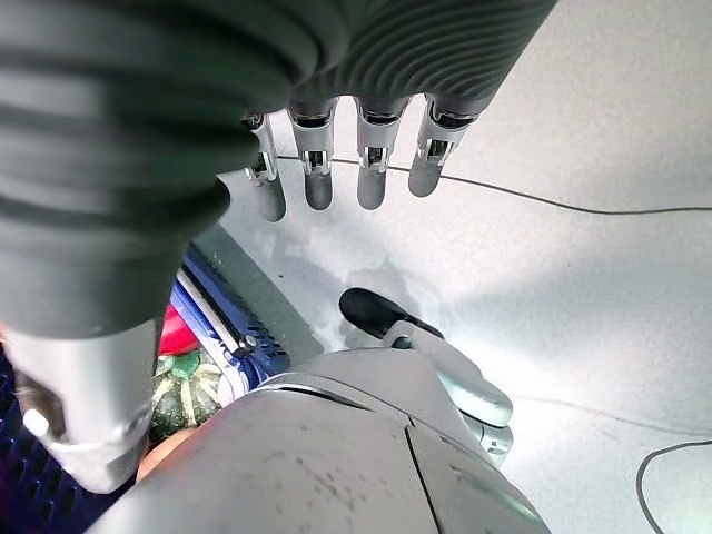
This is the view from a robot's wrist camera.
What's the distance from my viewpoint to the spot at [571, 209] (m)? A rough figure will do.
0.58m
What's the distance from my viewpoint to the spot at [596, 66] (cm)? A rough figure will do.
60cm
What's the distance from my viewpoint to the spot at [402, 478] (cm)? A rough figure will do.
9cm
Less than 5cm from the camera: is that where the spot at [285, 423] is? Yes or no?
No
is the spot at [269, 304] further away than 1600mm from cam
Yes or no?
No
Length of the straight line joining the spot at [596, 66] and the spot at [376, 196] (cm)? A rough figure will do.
67cm
